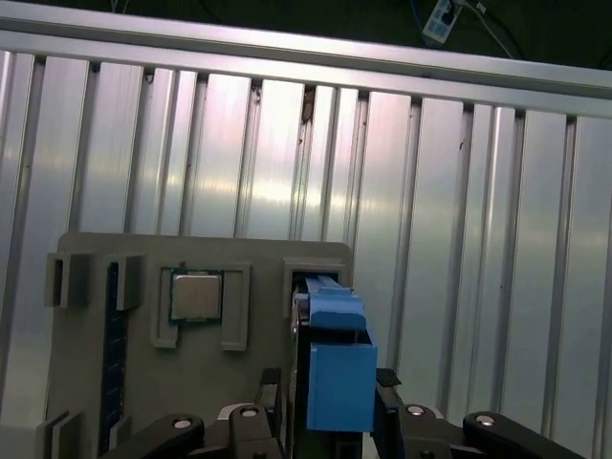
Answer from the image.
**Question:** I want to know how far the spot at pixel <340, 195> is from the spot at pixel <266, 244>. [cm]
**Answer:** ~6.5 cm.

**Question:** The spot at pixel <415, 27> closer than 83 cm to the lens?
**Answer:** No.

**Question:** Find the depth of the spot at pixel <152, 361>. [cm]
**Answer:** ~26.3 cm.

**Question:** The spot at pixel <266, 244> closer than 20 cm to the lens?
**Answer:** No.

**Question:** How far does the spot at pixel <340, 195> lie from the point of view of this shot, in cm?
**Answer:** ~27.8 cm.

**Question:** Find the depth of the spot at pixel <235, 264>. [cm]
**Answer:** ~26.0 cm.

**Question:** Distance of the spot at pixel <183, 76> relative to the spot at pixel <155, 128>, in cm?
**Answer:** ~4.3 cm.

